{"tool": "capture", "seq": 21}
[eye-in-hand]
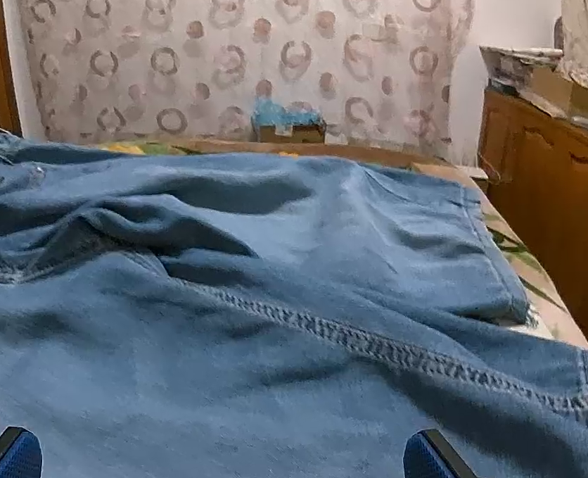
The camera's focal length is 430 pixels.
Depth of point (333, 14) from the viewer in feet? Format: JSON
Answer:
{"answer_ft": 6.2}
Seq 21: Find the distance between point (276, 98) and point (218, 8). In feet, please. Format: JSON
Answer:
{"answer_ft": 1.8}
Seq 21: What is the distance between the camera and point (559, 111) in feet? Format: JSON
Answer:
{"answer_ft": 4.9}
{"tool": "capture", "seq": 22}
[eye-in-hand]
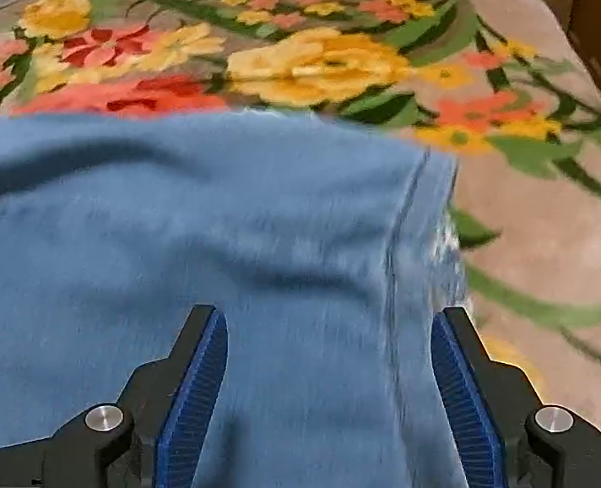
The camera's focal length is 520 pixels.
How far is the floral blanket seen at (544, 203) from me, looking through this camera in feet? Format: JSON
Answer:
{"answer_ft": 2.1}
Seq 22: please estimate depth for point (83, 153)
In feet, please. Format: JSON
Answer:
{"answer_ft": 0.8}
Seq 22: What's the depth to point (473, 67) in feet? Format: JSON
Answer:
{"answer_ft": 2.9}
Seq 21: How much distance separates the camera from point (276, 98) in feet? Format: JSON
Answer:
{"answer_ft": 6.8}
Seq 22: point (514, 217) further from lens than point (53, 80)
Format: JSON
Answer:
{"answer": false}
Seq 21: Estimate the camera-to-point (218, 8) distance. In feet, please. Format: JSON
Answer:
{"answer_ft": 6.1}
